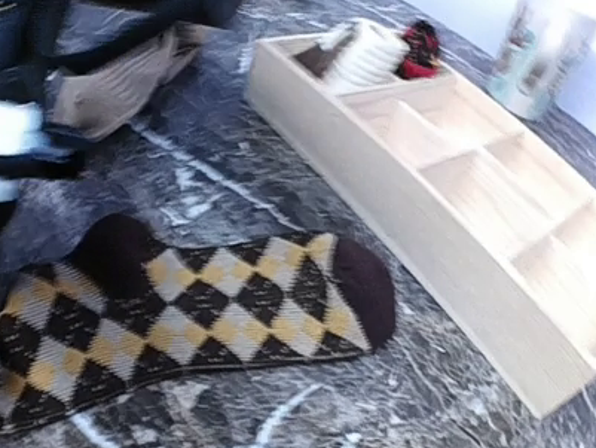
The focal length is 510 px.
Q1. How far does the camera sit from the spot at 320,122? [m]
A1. Around 0.330 meters

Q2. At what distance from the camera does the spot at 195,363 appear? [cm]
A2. Around 22.6 centimeters

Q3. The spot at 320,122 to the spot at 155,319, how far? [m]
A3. Around 0.169 meters

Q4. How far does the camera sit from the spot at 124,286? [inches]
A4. Around 9.3 inches

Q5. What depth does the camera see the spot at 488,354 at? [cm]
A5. Around 27.4 centimeters

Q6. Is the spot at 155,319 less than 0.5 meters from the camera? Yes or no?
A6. Yes

